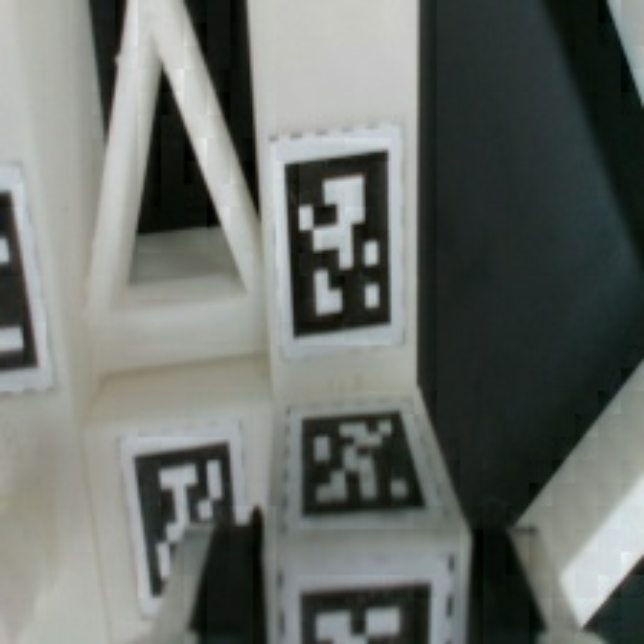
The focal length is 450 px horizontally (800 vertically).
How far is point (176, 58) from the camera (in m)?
0.094
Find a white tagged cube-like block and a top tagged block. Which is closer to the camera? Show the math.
White tagged cube-like block: pixel (372, 539), depth: about 7.0 cm
Top tagged block: pixel (337, 196), depth: about 9.0 cm
Compare the depths: 7.0 < 9.0
Answer: white tagged cube-like block
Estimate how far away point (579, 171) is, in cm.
19.2
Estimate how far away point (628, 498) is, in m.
0.191
